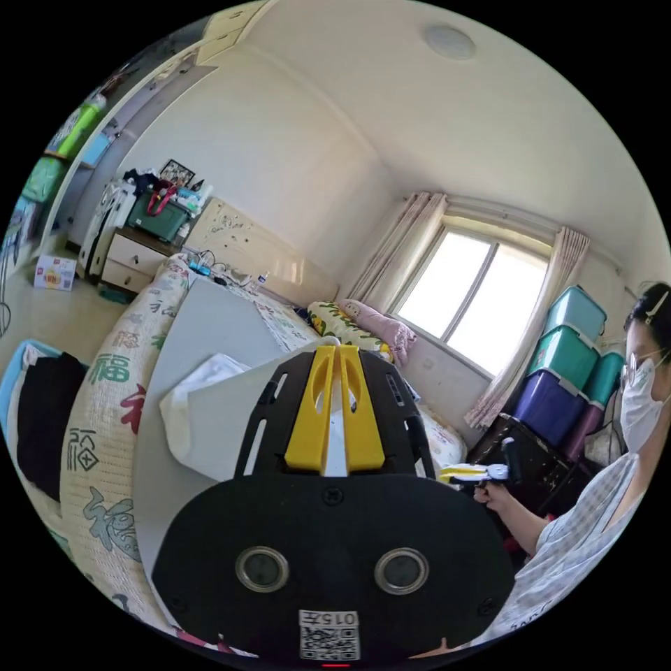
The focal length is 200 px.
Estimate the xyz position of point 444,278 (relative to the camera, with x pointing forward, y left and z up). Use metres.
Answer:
(2.429, -1.497, 0.889)

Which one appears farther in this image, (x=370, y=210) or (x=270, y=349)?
(x=370, y=210)

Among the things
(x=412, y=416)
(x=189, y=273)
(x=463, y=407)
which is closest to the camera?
(x=412, y=416)

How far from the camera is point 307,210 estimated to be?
2.255 meters

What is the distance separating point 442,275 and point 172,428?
3.051m

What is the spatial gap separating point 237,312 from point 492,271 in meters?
2.874

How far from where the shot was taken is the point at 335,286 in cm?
316.6

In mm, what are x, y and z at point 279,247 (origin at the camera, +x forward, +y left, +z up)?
(2302, 763, 1227)

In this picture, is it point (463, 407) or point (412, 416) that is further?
point (463, 407)

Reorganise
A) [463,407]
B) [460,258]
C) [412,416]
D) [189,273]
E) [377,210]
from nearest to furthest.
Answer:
[412,416] < [189,273] < [463,407] < [460,258] < [377,210]

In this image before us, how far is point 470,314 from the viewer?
82.02 inches

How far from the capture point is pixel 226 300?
3.754ft

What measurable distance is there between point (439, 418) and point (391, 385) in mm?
2070

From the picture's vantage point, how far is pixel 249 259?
2.093 meters

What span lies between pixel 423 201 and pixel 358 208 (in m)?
1.068

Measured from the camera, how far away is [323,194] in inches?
88.49

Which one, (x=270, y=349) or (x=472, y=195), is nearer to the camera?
(x=270, y=349)

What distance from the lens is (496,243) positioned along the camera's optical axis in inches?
77.89

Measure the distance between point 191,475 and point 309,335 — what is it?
59.40 inches

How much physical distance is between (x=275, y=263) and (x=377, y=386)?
2627mm

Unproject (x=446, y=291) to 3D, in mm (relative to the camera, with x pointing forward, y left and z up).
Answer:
(2365, -1474, 688)

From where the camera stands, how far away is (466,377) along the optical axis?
1.792 metres

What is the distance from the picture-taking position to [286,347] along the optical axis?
1066mm
